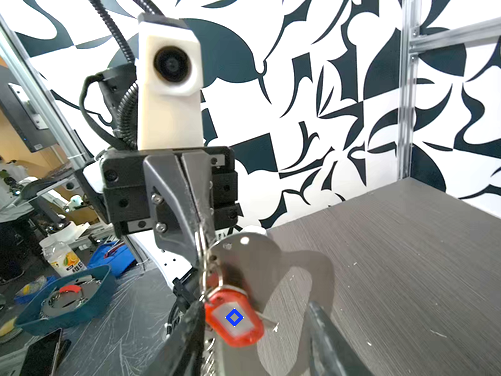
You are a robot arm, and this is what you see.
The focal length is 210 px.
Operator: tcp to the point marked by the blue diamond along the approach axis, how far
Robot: 0.007 m.
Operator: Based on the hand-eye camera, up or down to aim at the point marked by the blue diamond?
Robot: Down.
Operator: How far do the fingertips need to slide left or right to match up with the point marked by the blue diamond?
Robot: Left: 0.010 m.
